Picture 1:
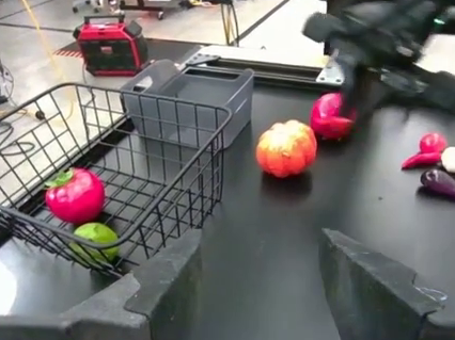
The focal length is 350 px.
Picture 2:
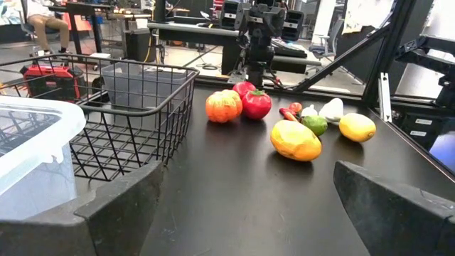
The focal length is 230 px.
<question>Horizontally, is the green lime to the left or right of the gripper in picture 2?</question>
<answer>Right.</answer>
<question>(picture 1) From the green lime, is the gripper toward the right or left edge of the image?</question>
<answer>Right.</answer>
